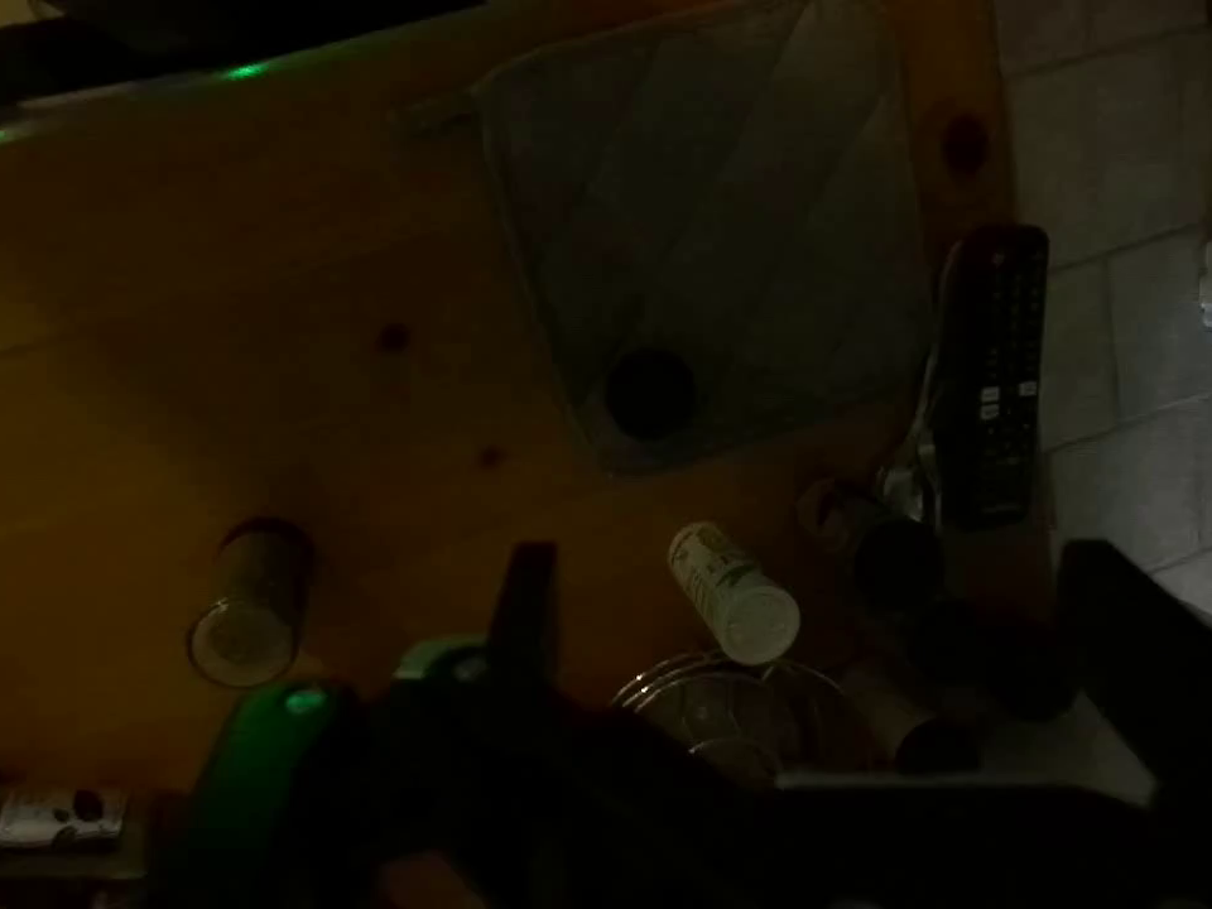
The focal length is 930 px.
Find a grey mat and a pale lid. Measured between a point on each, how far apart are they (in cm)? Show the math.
Grey mat: pixel (708, 241), depth: about 46.6 cm
Pale lid: pixel (761, 626), depth: about 44.9 cm
Difference in the image plane: about 19.2 cm
Depth difference = 46.6 - 44.9 = 1.7 cm
Straight-line distance = sqrt(difference in the image plane^2 + depth difference^2) = sqrt(19.2^2 + 1.7^2) = 19.3 cm
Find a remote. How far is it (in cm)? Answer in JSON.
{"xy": [994, 379], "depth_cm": 52.7}
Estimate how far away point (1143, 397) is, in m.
1.743
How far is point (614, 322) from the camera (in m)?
0.464
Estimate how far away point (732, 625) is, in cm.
44.6
